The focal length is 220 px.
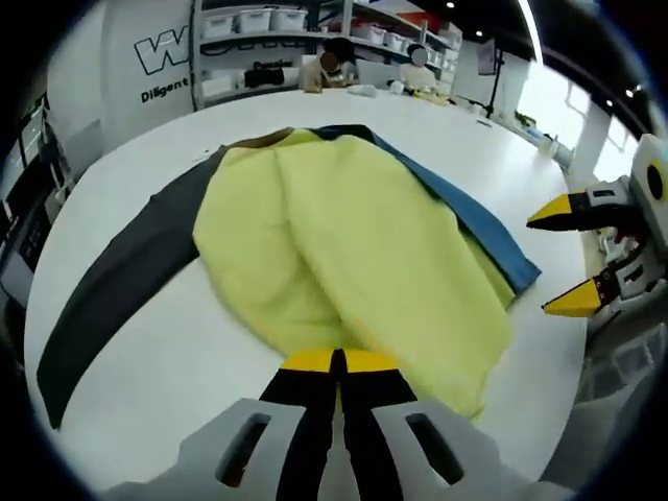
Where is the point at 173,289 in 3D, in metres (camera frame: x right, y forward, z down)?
(-0.129, 0.136, 0.030)

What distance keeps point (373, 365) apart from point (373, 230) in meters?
0.112

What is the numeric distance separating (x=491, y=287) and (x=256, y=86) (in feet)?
7.032

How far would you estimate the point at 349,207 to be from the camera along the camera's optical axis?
19.6cm

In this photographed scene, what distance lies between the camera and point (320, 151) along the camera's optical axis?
289 mm

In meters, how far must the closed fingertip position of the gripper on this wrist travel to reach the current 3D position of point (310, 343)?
0.015

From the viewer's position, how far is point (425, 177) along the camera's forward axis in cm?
23.3

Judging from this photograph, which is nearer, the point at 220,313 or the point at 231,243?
the point at 220,313

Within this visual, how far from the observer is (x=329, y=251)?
14.8 centimetres

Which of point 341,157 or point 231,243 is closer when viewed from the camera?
point 231,243

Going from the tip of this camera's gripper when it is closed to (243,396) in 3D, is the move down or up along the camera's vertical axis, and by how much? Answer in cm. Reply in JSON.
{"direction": "down", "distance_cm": 3.1}

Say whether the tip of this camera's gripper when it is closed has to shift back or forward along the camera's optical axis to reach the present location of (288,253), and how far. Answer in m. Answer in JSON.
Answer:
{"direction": "forward", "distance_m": 0.036}

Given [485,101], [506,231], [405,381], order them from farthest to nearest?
[485,101] > [506,231] > [405,381]

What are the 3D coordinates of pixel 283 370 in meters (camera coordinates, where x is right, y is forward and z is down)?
(-0.022, 0.078, 0.048)

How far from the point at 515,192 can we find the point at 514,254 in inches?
9.14

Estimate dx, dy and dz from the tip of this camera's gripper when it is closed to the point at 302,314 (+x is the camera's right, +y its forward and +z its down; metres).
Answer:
(-0.020, 0.007, -0.011)

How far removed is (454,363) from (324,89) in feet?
3.886

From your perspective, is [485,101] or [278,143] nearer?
[278,143]

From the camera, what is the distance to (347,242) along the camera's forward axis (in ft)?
0.519

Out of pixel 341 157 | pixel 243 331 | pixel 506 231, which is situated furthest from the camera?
pixel 341 157

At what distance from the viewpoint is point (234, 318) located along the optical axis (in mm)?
129

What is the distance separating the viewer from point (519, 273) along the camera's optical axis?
6.00 inches

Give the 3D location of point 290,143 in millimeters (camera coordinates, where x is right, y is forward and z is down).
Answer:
(-75, 311, -166)

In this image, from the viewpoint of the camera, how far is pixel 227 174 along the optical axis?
239 millimetres

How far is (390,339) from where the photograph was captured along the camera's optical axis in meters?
0.105

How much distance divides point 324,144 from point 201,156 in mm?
208

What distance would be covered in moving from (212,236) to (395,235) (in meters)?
0.152
